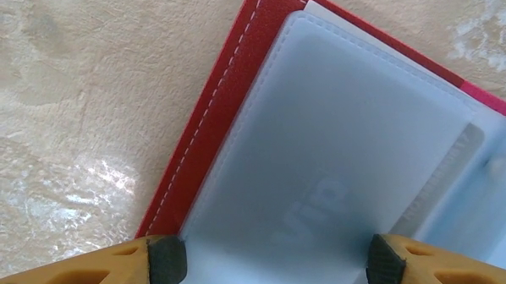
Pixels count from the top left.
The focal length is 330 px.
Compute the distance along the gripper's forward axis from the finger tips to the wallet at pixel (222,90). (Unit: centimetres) 1.4 cm
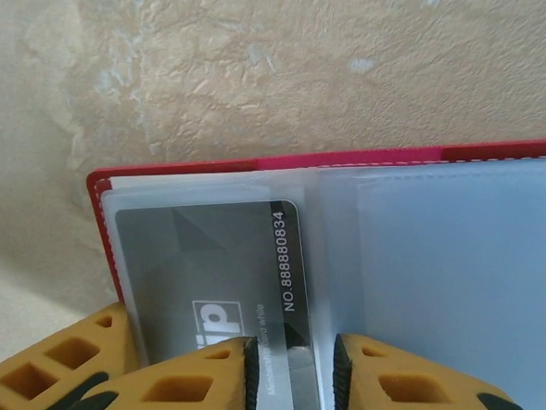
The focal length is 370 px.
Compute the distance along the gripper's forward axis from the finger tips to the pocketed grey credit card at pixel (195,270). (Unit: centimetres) 1.4 cm
